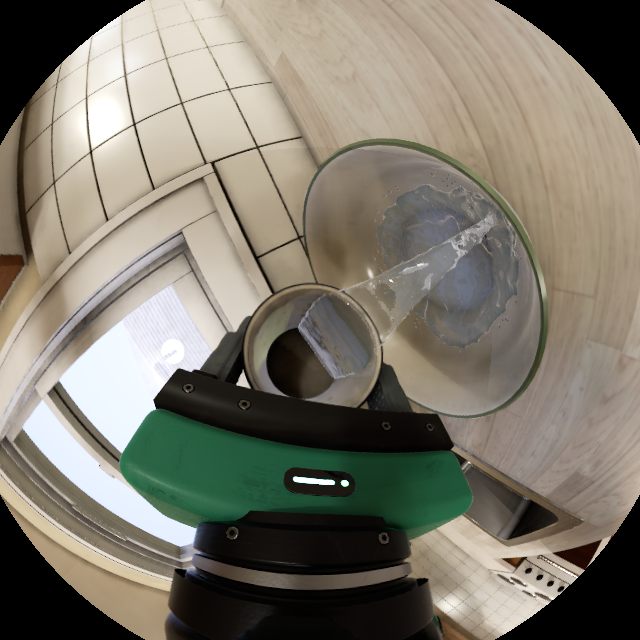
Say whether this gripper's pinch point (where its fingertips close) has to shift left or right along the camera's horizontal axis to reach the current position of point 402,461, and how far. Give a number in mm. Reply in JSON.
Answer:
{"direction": "right", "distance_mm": 34}

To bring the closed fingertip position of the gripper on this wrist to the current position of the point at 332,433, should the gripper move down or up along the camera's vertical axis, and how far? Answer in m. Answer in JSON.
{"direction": "down", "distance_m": 0.021}

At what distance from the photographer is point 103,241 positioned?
163 mm

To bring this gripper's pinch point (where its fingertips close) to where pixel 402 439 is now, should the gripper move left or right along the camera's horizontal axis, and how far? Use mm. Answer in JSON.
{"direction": "right", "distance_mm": 37}

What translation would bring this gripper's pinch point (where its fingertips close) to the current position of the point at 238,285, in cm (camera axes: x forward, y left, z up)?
(9.4, 9.4, 5.8)

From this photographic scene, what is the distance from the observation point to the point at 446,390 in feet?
0.59

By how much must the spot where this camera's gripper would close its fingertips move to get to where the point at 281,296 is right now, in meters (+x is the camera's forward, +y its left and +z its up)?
(-0.041, 0.014, 0.029)

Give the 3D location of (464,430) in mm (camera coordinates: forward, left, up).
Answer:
(297, -257, -196)

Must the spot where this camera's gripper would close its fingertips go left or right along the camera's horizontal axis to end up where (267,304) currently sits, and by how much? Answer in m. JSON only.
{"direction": "left", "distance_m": 0.022}

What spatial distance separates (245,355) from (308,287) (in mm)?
52

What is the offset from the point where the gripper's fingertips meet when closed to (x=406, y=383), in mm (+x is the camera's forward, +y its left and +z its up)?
(56, -101, -53)

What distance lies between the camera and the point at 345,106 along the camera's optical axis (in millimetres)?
163

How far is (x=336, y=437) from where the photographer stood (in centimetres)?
6.3

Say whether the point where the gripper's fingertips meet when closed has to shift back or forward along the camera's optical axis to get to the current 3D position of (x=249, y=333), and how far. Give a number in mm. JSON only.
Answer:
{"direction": "back", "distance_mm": 50}

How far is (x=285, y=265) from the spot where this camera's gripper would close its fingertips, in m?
0.16

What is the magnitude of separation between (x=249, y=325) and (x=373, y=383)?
75 millimetres

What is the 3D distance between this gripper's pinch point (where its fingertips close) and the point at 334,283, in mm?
115

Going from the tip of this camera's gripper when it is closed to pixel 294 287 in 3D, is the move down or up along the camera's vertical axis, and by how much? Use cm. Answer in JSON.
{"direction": "up", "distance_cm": 3.4}

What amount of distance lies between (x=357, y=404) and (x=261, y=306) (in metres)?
0.07

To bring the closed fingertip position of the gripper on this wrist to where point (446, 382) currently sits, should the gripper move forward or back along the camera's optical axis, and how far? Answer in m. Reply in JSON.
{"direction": "forward", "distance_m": 0.022}
